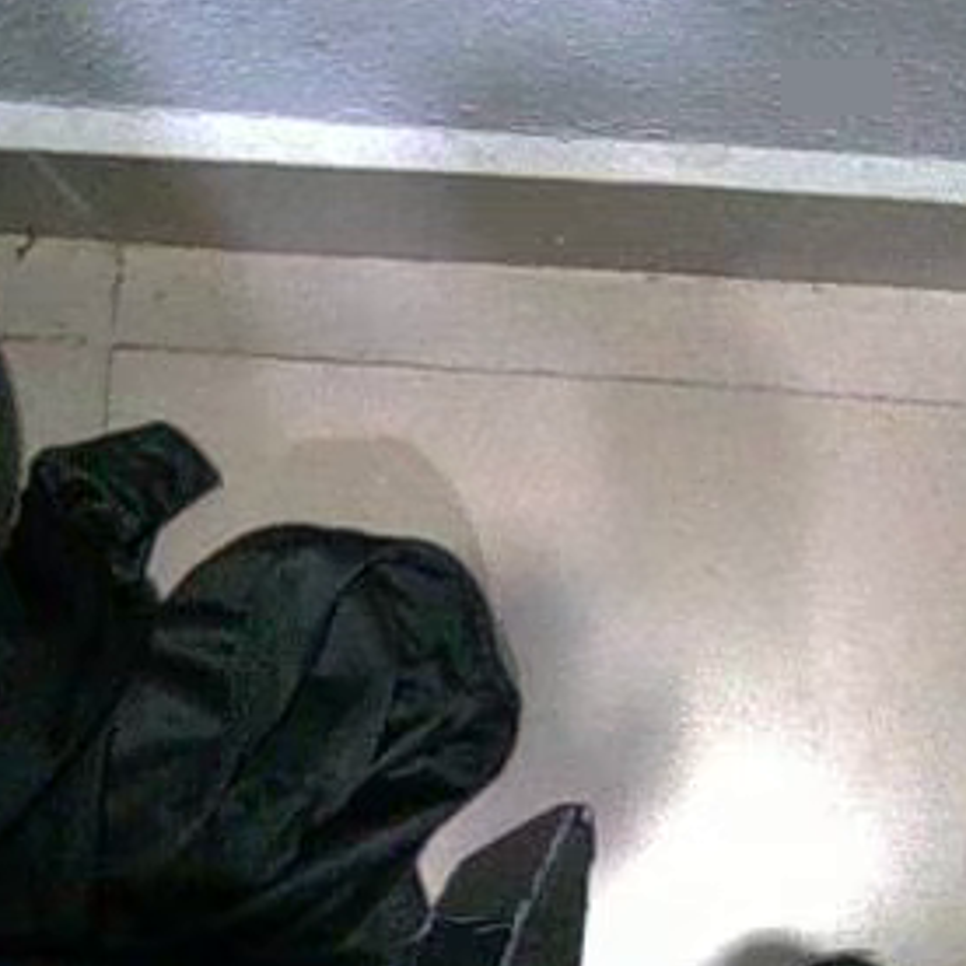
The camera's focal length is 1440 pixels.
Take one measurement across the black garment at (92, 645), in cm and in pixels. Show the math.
Actual size ≈ 22.8 cm
Opposite edges: (80, 951), (100, 444)
Apparent size = √((100 - 80)² + (951 - 444)²) = 507 px
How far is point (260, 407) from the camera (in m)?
0.685
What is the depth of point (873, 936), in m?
0.667
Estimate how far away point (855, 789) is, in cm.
67.3
